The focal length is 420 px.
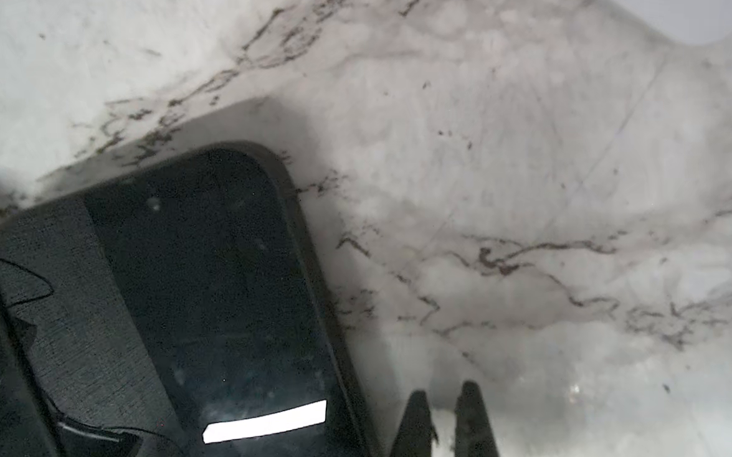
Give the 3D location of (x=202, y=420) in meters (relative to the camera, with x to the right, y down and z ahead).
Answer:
(-0.036, 0.040, 0.107)

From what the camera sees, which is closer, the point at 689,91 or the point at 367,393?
the point at 689,91

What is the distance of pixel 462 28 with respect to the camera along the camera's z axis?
0.085 m

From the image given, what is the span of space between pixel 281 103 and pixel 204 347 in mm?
54

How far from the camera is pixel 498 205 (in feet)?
0.301

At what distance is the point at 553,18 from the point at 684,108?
3.4 cm

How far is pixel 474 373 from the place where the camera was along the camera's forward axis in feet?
0.332

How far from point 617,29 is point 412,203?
0.057 metres

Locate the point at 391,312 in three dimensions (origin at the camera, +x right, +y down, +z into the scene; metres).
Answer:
(0.007, 0.018, 0.102)

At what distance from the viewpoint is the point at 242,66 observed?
98mm

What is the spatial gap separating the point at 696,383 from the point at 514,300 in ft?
0.149

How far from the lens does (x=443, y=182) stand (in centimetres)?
9.3

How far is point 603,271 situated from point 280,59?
8.6 cm

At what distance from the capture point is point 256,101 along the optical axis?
9.9 centimetres

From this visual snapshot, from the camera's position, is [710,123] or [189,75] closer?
[710,123]

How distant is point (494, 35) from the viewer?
8.4 cm

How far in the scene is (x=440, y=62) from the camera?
0.088 metres

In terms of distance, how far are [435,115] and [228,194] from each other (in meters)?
0.047

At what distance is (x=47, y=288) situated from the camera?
0.108m

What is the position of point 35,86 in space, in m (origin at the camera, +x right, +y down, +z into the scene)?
(-0.078, -0.033, 0.110)
